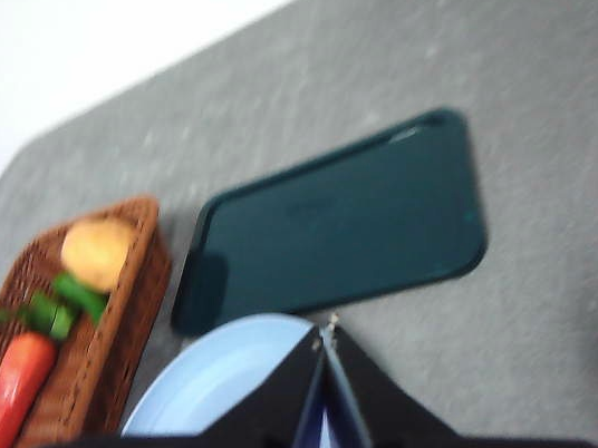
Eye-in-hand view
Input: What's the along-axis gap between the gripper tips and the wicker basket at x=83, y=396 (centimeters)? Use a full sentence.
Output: The approach-axis offset between the TCP and the wicker basket at x=83, y=396 is 18.1 cm.
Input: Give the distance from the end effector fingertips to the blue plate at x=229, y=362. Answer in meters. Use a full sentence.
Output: The distance from the fingertips to the blue plate at x=229, y=362 is 0.252 m.
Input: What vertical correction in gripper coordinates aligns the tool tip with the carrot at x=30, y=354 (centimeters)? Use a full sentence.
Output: The TCP, moving up or down in gripper coordinates to center on the carrot at x=30, y=354, needs to go 19.2 cm down.
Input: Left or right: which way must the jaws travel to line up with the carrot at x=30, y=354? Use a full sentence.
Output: To reach the carrot at x=30, y=354, the hand has to go left.
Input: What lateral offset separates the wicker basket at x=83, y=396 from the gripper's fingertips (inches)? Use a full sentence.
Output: The arm's lateral step to align the jaws with the wicker basket at x=83, y=396 is 6.6 in to the left.
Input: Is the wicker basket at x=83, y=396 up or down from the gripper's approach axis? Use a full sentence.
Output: In the gripper's frame, pointing straight at the wicker basket at x=83, y=396 requires the gripper to move down.
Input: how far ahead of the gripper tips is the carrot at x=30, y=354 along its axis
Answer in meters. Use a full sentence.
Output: Along the gripper's pointing direction, the carrot at x=30, y=354 lies ahead of the fingertips by 0.290 m.
